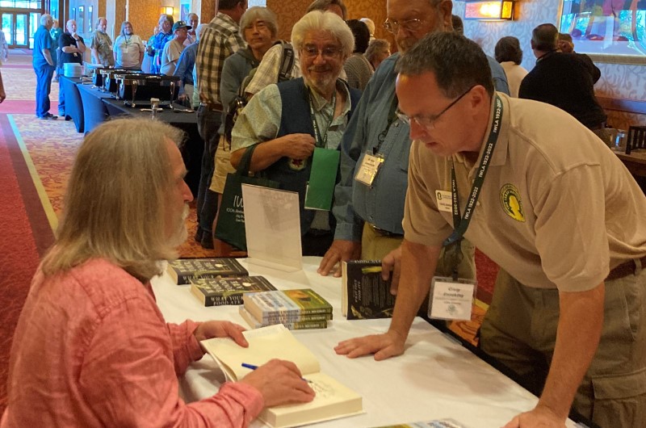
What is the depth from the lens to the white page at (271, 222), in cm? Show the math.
Edges: (269, 188), (275, 269)
True size across the line of sight ≈ 25.9 cm
Size in the image = sqrt((275 - 269)^2 + (269 - 188)^2) = 81 px
Focal length ≈ 700 px
Depth = focal length * true size / size in the image = 700 * 25.9 / 81 = 223.8 cm
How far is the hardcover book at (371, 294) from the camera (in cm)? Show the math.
Edges: (367, 261), (367, 319)
True size across the line of sight ≈ 15.7 cm
Size in the image = 319 - 261 = 58 px
Depth = focal length * true size / size in the image = 700 * 15.7 / 58 = 189.5 cm
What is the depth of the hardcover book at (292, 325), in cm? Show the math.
Edges: (240, 316), (327, 326)
True size across the line of sight ≈ 22.0 cm
Size in the image = sqrt((327 - 240)^2 + (326 - 316)^2) = 88 px
Depth = focal length * true size / size in the image = 700 * 22.0 / 88 = 175.0 cm
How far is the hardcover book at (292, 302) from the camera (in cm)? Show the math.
Edges: (243, 305), (329, 303)
True size across the line of sight ≈ 22.0 cm
Size in the image = sqrt((329 - 243)^2 + (305 - 303)^2) = 86 px
Depth = focal length * true size / size in the image = 700 * 22.0 / 86 = 179.1 cm
